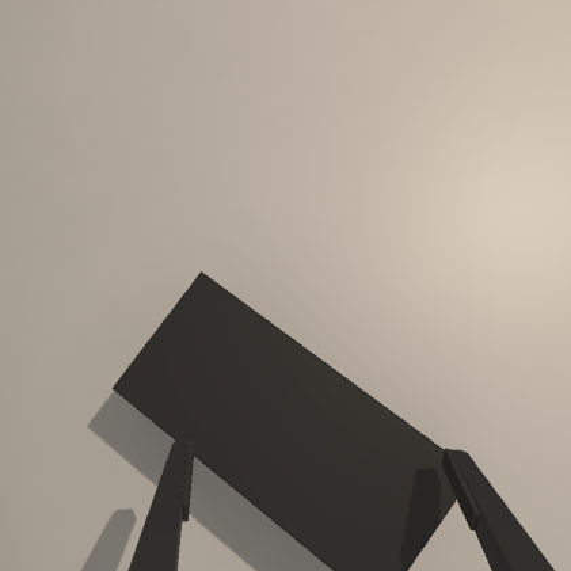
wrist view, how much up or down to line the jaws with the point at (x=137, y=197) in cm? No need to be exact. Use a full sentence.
According to the wrist camera, the point at (x=137, y=197) sits relative to the claw's center line at 4 cm up.
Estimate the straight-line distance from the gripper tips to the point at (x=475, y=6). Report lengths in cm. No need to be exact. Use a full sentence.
The gap between the jaw tips and the point at (x=475, y=6) is about 17 cm.
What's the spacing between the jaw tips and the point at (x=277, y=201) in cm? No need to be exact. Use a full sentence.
The point at (x=277, y=201) lies roughly 9 cm from the fingertips.
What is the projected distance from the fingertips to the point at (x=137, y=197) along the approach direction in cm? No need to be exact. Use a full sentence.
The axial distance from the jaws to the point at (x=137, y=197) is 9 cm.
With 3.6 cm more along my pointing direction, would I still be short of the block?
No.
